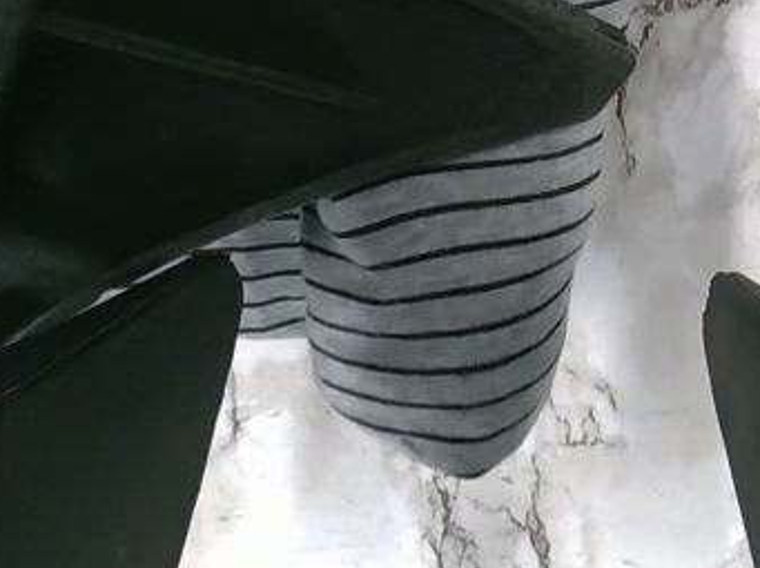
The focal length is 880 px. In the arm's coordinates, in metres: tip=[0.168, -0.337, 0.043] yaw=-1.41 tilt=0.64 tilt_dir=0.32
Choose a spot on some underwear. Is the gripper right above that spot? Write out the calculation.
Underwear: at (466, 288)
Where the gripper would land: (452, 296)
Error right in the picture: about 0.004 m
Error up in the picture: about 0.007 m
Picture right, in the arm's axes = (cos(yaw), sin(yaw)) = (cos(-1.41), sin(-1.41)) = (0.160, -0.987)
Picture up, in the arm's axes = (-sin(yaw), cos(yaw)) = (0.987, 0.160)
Move = error right * picture right + error up * picture up = 0.004 * (0.160, -0.987) + 0.007 * (0.987, 0.160) = (0.008, -0.003) m
Target = tip + move = (0.168, -0.337) + (0.008, -0.003) = (0.176, -0.340) m
Distance to move = sqrt(0.008^2 + (-0.003)^2) = 0.009 m
Lined up (within 0.02 m)? 0.009 < 0.02, so yes
